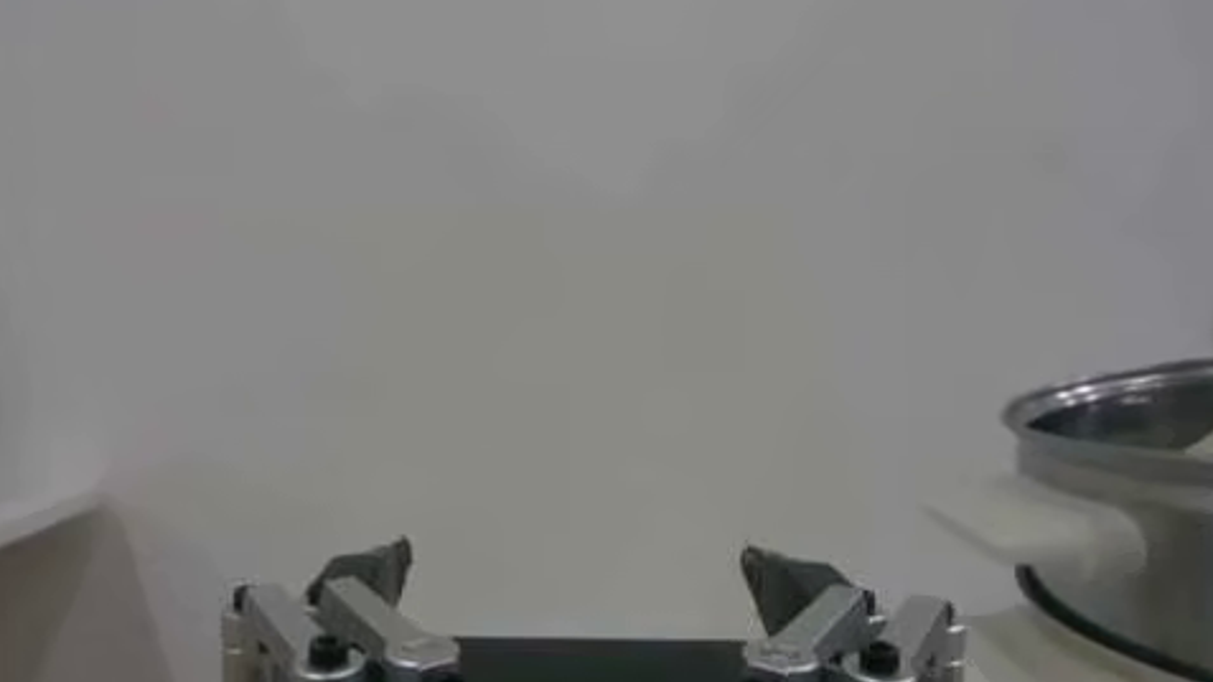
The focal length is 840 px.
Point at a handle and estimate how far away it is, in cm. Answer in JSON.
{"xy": [1021, 522], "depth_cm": 29.7}
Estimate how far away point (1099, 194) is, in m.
0.633
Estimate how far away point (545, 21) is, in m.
0.649
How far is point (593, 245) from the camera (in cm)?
65.2
